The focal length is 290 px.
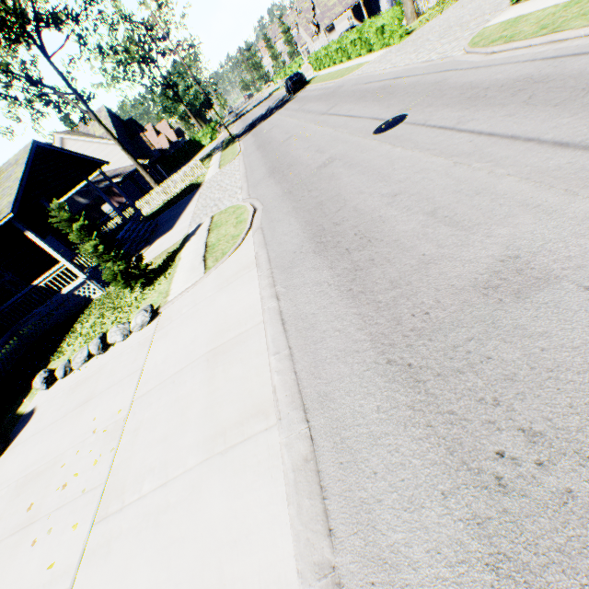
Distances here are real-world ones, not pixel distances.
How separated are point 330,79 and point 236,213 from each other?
20171mm

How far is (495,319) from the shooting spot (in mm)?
3209

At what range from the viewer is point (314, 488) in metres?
2.97

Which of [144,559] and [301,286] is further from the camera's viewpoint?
[301,286]

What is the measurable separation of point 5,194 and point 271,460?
16274mm

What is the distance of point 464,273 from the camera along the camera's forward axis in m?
3.85

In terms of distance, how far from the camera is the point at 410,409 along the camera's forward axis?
3.02 m

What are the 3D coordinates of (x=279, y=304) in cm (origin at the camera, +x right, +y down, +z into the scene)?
(-29, 18, 559)

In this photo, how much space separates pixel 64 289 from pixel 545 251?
1721 centimetres

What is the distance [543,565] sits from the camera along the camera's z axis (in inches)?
75.3

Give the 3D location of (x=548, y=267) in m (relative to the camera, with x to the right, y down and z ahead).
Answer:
(2.85, -0.31, 3.31)

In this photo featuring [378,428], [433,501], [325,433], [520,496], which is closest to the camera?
[520,496]

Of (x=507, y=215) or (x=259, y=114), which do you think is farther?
(x=259, y=114)

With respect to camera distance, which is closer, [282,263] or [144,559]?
[144,559]

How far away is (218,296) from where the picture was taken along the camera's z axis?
7.15 metres

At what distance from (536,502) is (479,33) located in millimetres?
14928

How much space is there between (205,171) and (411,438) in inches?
1112

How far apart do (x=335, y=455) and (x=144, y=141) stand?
173 ft

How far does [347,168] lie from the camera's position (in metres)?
8.62

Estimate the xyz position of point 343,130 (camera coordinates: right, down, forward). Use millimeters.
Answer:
(1966, -6559, 11758)

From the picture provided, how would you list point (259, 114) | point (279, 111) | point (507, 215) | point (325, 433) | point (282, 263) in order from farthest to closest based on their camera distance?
point (259, 114)
point (279, 111)
point (282, 263)
point (507, 215)
point (325, 433)

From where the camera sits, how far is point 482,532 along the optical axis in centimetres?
215

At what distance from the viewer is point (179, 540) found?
10.8 ft
